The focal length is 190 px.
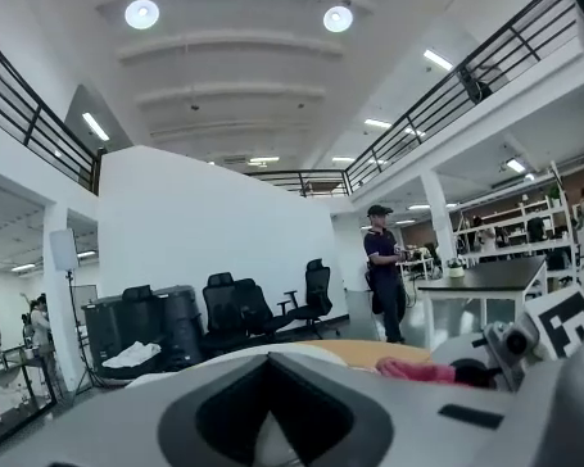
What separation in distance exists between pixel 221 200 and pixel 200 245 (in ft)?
2.712

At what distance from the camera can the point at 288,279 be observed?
317.5cm

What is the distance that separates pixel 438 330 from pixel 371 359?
103.13 inches

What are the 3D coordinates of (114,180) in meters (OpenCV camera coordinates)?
(-3.020, -1.042, 2.568)

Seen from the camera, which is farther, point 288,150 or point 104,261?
point 288,150

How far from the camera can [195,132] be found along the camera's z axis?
625.7 centimetres

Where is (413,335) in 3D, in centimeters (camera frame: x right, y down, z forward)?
(189.5, 147.6, 249.3)

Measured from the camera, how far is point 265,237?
320.2 centimetres

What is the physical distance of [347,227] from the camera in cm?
688.0

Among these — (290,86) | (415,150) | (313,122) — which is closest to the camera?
(415,150)

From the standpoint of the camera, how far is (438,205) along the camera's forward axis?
337.8cm

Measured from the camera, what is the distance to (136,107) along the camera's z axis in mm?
4120

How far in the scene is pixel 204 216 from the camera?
2936mm

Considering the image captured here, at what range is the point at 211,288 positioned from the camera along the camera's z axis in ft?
7.520

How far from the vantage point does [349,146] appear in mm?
8217

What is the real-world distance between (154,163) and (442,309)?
5695 mm

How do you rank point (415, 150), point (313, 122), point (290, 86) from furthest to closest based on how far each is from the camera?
1. point (313, 122)
2. point (290, 86)
3. point (415, 150)

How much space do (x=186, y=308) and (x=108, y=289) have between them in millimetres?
1668

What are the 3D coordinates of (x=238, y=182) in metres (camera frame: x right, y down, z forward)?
(-0.917, -0.897, 3.275)

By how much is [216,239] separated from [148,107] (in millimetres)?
5217

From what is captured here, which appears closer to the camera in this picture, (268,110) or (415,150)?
(415,150)

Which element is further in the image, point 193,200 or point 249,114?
point 249,114

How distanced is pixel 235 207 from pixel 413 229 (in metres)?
7.461
